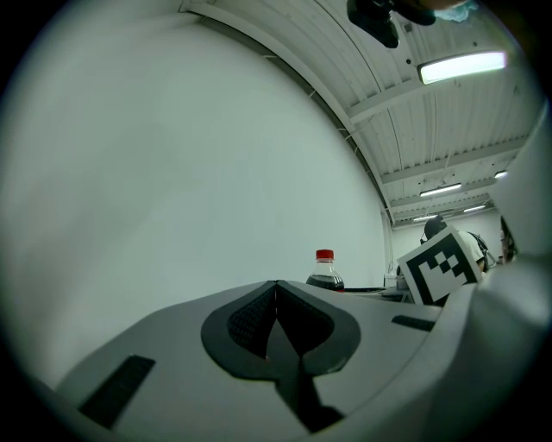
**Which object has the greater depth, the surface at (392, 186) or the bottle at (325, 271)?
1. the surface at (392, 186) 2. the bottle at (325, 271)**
1

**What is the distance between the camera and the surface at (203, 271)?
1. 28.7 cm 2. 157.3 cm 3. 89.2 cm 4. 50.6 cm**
1

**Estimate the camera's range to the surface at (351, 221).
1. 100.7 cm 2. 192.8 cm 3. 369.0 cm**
1

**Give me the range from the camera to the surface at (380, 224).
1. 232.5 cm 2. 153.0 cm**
1

